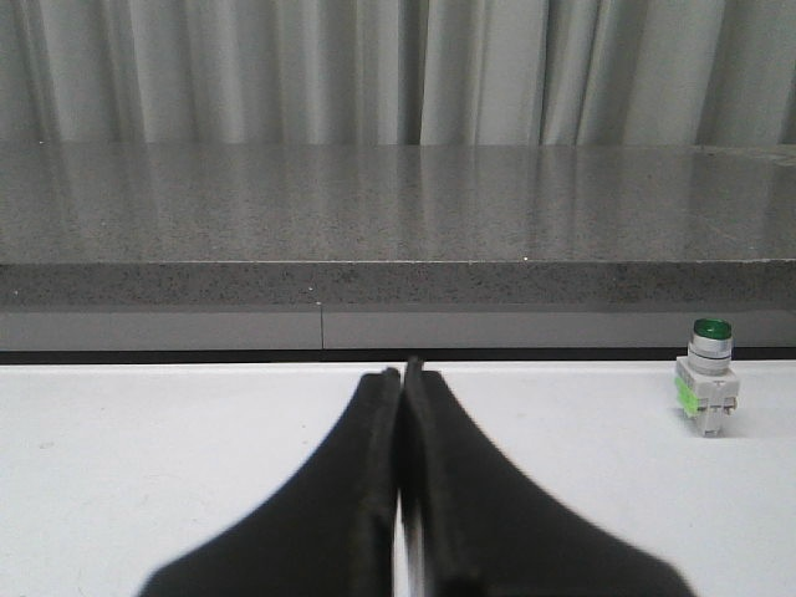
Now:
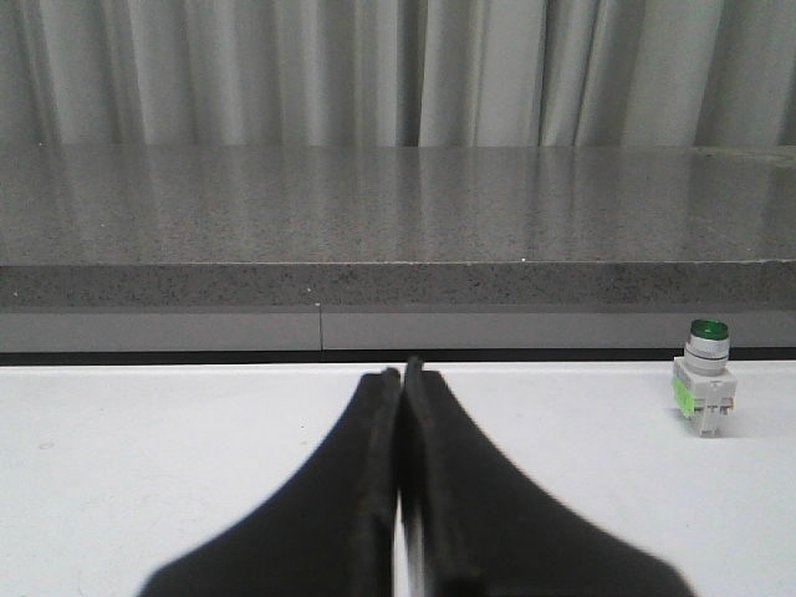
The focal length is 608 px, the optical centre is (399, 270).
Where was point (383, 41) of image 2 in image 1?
[384, 40]
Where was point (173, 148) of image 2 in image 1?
[173, 147]
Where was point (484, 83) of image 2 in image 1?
[485, 82]
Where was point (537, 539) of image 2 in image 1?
on the gripper
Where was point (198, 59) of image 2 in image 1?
[198, 57]
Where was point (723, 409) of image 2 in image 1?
[726, 409]
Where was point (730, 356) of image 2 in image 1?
[733, 355]
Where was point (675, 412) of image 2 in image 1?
[678, 411]
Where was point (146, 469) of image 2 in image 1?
[146, 468]
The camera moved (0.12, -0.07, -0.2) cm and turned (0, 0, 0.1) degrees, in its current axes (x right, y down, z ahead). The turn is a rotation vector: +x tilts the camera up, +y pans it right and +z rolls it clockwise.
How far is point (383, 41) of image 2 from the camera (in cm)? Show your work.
In image 1: (384, 40)
Lens distortion: small
With the camera's turn undone = (384, 40) rotated by (0, 0, -0.1) degrees = (384, 40)
Disparity in x = 384 - 383 = 1 px, too small to triangulate
Estimated depth: about 107.0 cm
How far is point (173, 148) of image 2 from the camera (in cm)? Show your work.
In image 1: (173, 147)
Lens distortion: small
With the camera's turn undone = (173, 147) rotated by (0, 0, -0.1) degrees = (173, 147)
Disparity in y = 147 - 148 = -1 px, too small to triangulate
Estimated depth: about 109.4 cm
